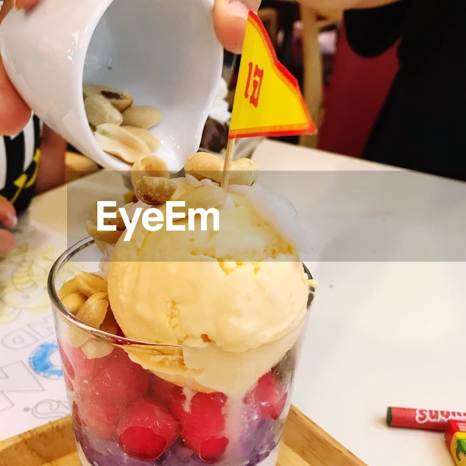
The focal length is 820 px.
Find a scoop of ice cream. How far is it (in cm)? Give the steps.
Pixel: (210, 286)
Edges: (108, 284), (307, 289)
Span in the image = sqrt((307 - 108)**2 + (289 - 284)**2) = 199 px
Actual span ~ 5.6 cm
Depth = focal length * actual span / span in the image = 820 * 5.6 / 199 = 23.1 cm
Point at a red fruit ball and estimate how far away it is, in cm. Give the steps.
Pixel: (111, 392)
Edges: (93, 430), (127, 354)
Span in the image = sqrt((127 - 93)**2 + (430 - 354)**2) = 83 px
Actual span ~ 2.5 cm
Depth = focal length * actual span / span in the image = 820 * 2.5 / 83 = 24.7 cm
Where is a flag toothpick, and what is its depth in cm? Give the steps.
Pixel: (265, 95)
Edges: (225, 189), (251, 10)
Span in the image = sqrt((251 - 225)**2 + (189 - 10)**2) = 181 px
Actual span ~ 5.0 cm
Depth = focal length * actual span / span in the image = 820 * 5.0 / 181 = 22.7 cm
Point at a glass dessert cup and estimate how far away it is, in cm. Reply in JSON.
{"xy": [167, 446], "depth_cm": 23.8}
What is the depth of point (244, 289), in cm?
22.5
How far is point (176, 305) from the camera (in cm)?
22.8
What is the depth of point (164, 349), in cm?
22.3
